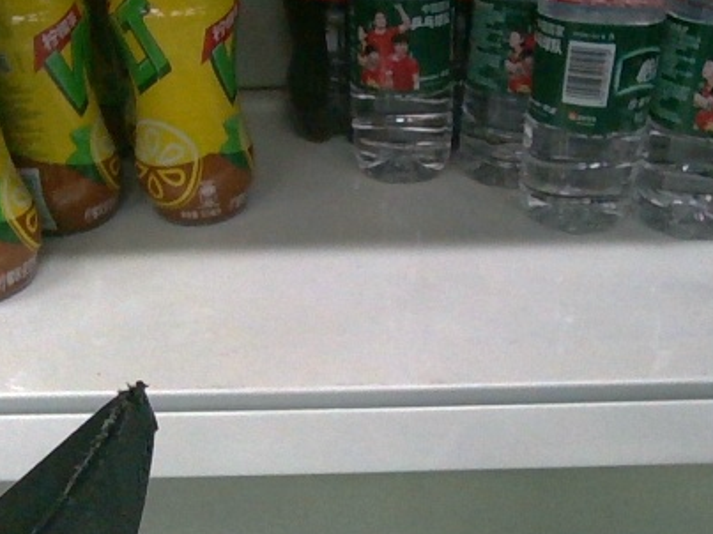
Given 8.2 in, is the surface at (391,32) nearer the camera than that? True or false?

False.

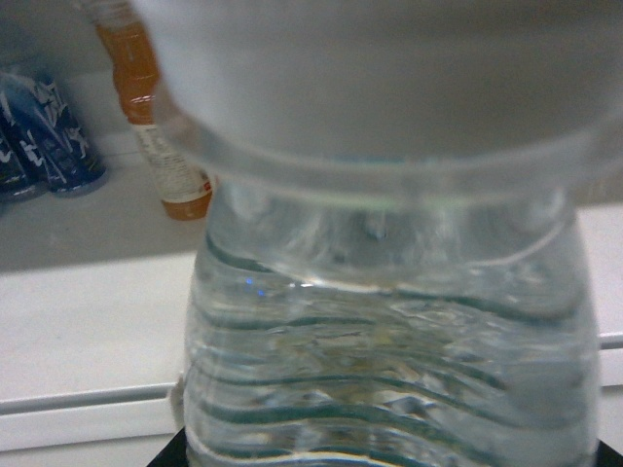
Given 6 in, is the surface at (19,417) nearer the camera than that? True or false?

False.

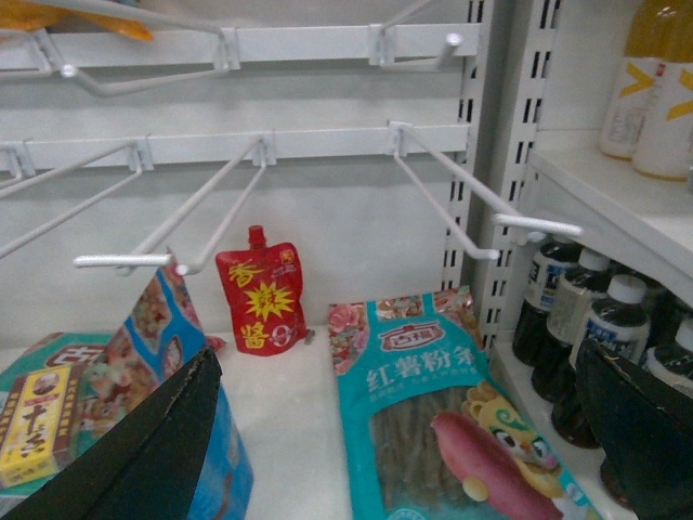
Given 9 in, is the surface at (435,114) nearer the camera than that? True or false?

False.

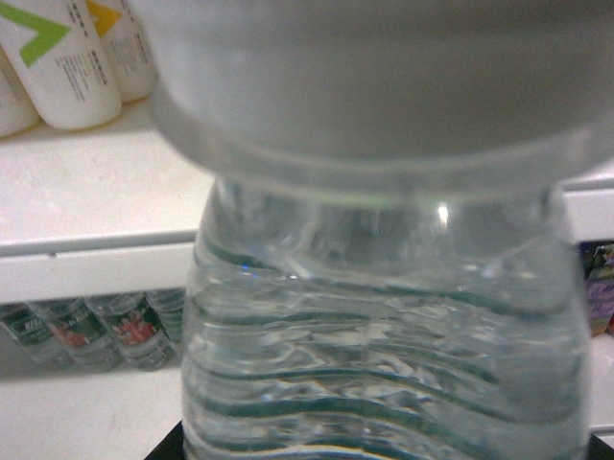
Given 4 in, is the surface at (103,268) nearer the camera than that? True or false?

False.

